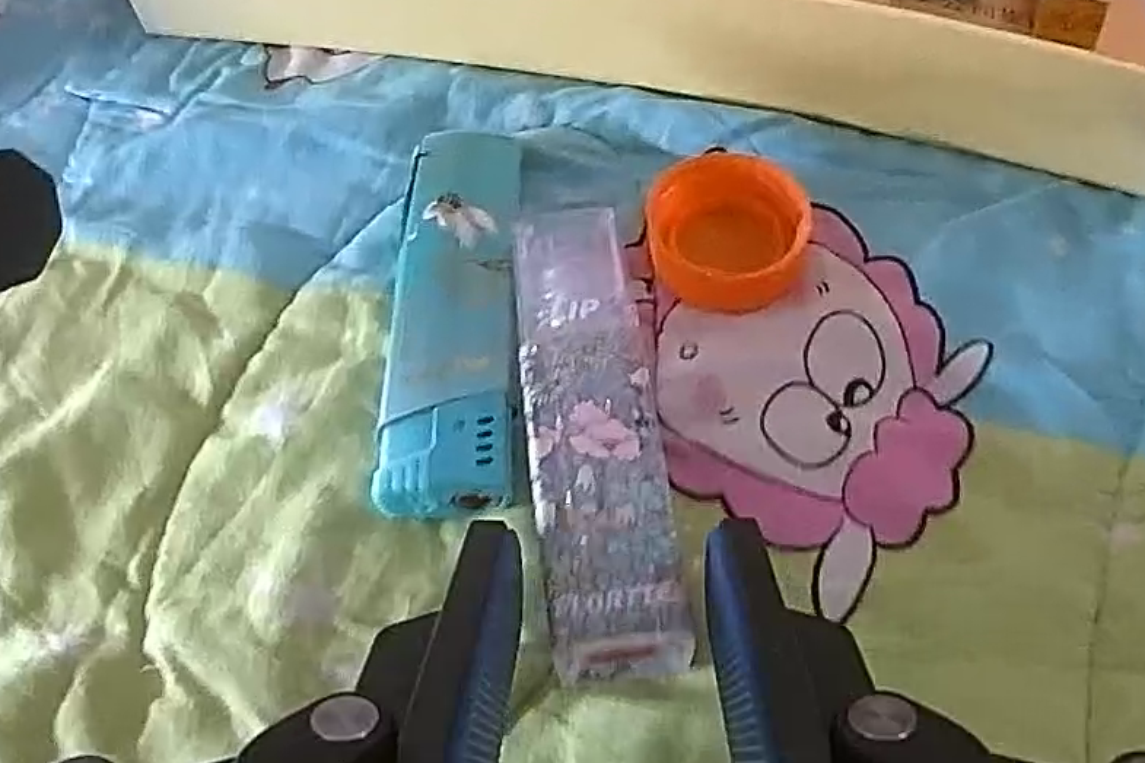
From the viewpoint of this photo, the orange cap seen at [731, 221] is 17.3 centimeters away.
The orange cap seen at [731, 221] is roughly 3.2 centimeters across.
